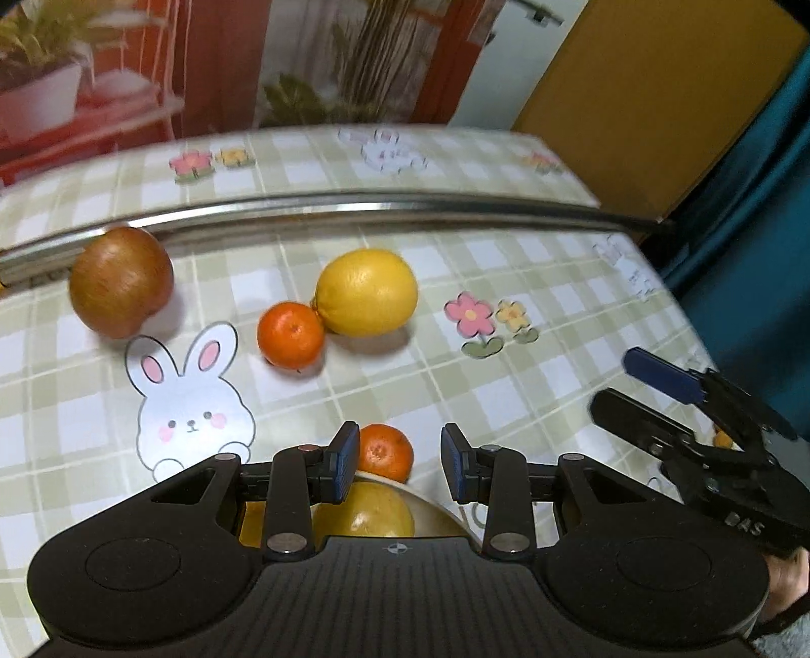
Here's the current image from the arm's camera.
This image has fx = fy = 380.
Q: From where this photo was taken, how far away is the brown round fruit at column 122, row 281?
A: 0.158 m
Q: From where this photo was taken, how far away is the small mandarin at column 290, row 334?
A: 0.197 m
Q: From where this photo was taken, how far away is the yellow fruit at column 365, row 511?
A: 0.146 m
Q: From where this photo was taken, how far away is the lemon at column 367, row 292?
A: 0.207 m
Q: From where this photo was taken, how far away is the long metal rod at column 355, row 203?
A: 0.269 m
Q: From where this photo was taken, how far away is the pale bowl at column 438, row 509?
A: 0.170 m
